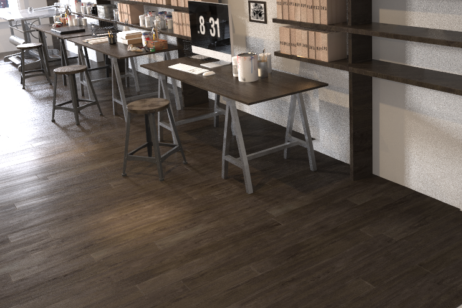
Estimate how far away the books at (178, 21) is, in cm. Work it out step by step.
Edge pixels: (178, 11), (178, 34)
Actual size: about 22.8 cm
Size in pixels = 34 - 11 = 23 px
Focal length: about 550 px
Depth = focal length * actual size / size in pixels = 550 * 22.8 / 23 = 545.2 cm
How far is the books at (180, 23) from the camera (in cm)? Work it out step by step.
Edge pixels: (180, 11), (182, 35)
Actual size: about 23.2 cm
Size in pixels = sqrt((182 - 180)^2 + (35 - 11)^2) = 24 px
Depth = focal length * actual size / size in pixels = 550 * 23.2 / 24 = 531.7 cm
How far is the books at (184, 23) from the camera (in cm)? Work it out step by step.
Edge pixels: (183, 12), (185, 36)
Actual size: about 23.0 cm
Size in pixels = sqrt((185 - 183)^2 + (36 - 12)^2) = 24 px
Depth = focal length * actual size / size in pixels = 550 * 23.0 / 24 = 527.1 cm
